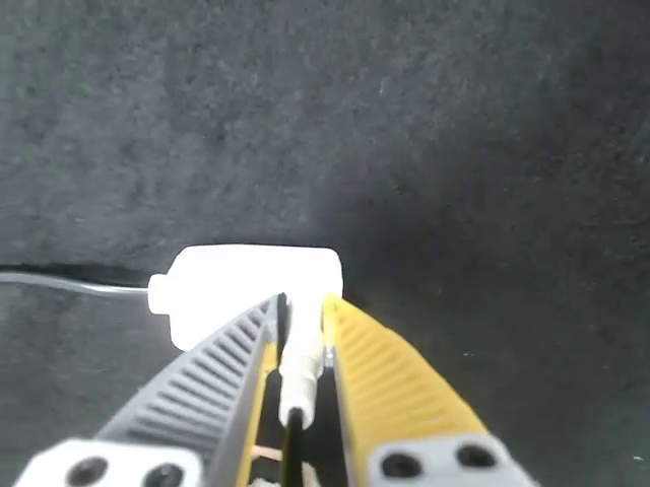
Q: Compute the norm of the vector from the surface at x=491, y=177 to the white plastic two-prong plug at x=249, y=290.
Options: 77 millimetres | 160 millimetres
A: 77 millimetres
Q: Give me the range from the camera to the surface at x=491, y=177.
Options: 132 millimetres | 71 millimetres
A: 132 millimetres
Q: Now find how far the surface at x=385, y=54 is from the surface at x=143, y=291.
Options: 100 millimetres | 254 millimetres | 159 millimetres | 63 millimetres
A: 100 millimetres
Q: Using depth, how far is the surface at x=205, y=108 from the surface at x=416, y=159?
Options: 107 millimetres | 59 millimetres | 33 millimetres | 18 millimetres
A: 59 millimetres
